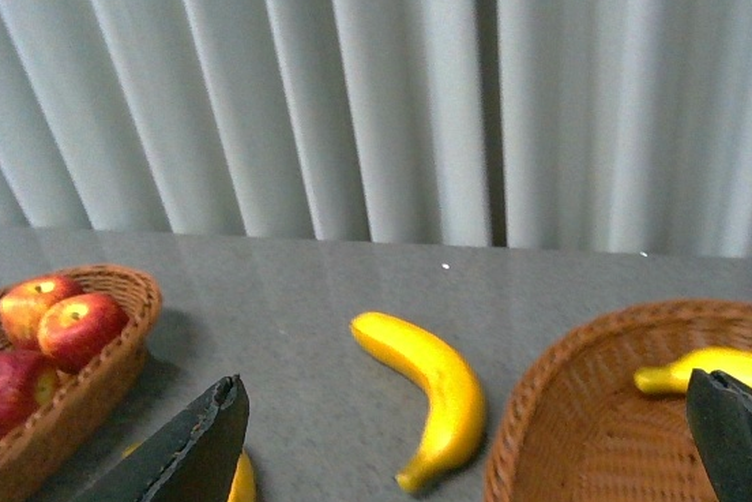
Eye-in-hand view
1. what sideways move puts the gripper in line with the banana seen at x=406, y=347? [mm]
8 mm left
2. Looking down the gripper's axis, how far ahead of the tips is the wicker basket seen at x=600, y=493? [mm]
134 mm
3. Right or left: which way to slide the gripper toward the wicker basket seen at x=600, y=493?
Right
